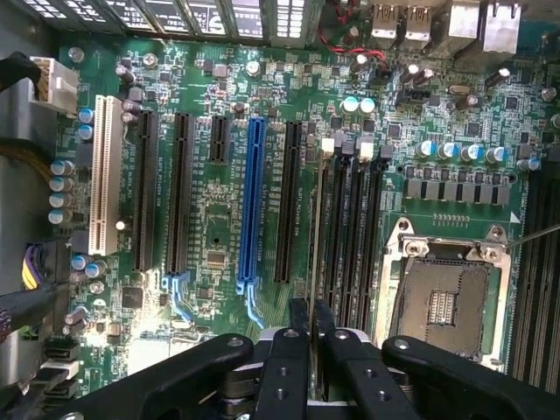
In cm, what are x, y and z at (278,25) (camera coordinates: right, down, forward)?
(0.0, -9.3, 16.8)

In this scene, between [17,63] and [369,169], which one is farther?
[369,169]

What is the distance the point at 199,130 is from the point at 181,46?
48mm

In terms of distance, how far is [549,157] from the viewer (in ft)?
0.634

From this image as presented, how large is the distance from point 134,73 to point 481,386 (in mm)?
208

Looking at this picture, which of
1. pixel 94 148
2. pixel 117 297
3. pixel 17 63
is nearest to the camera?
pixel 17 63

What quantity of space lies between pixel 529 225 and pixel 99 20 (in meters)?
0.261

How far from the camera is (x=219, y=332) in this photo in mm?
201

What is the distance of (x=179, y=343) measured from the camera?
0.646 feet

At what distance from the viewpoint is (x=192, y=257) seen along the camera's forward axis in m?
0.199

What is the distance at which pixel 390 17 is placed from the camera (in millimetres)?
175

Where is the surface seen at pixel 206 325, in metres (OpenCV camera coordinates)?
(-0.042, 0.065, 0.201)

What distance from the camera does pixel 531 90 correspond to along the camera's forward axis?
0.196m

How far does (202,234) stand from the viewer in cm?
19.8

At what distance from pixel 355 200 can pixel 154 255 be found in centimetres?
11.9

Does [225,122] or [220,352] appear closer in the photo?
[220,352]

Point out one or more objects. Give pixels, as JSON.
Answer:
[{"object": "ram", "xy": [314, 227]}]

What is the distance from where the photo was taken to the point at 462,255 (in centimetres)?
19.9
